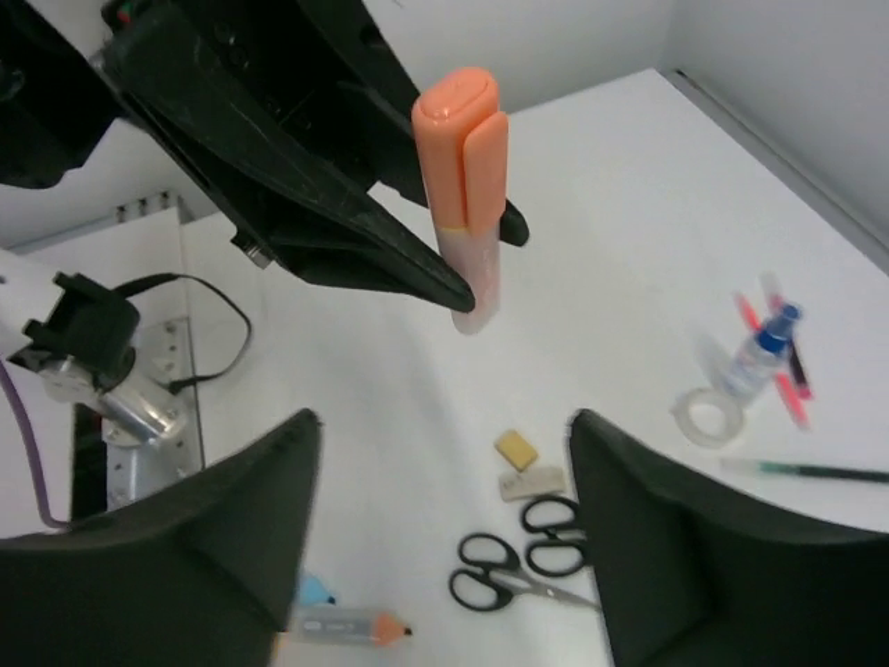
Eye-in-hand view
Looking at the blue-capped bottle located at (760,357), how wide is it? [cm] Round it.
roughly 3 centimeters

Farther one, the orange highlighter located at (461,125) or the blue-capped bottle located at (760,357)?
The more distant is the blue-capped bottle.

